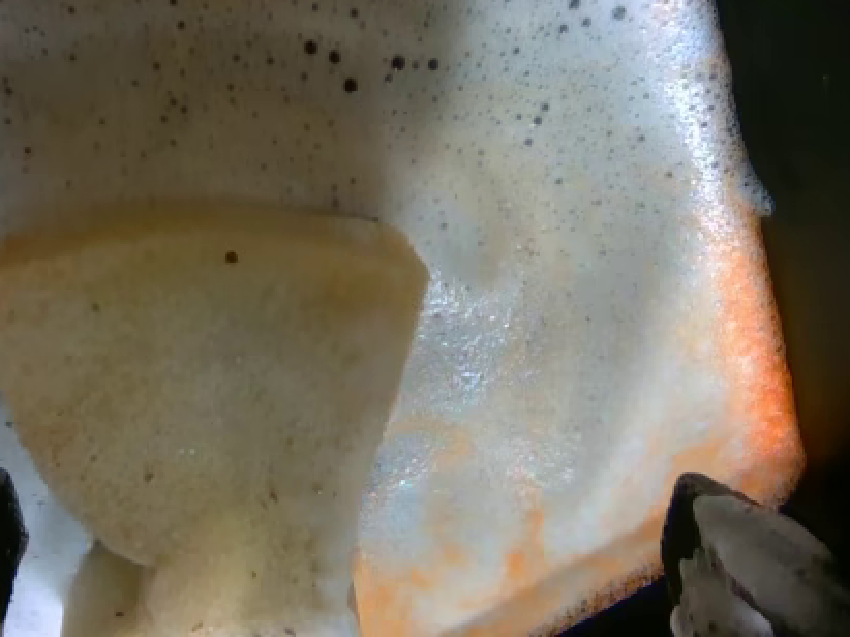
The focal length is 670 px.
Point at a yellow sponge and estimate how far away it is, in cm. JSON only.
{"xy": [201, 389], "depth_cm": 8.4}
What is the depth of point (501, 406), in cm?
13.2
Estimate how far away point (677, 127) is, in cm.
10.8
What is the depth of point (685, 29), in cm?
9.9
